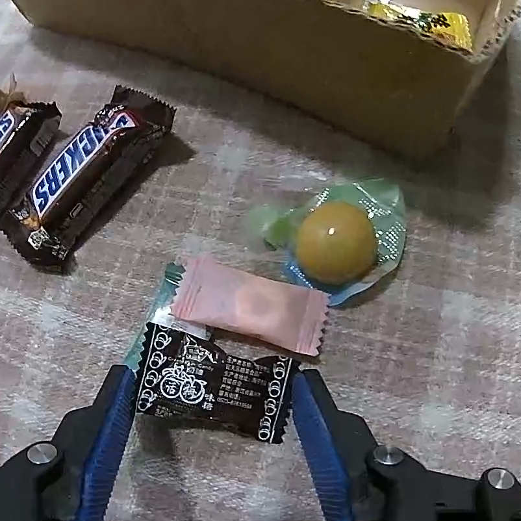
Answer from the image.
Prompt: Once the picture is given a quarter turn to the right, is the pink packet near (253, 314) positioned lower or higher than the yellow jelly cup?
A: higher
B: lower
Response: A

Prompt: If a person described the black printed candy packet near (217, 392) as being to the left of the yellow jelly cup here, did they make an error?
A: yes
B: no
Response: B

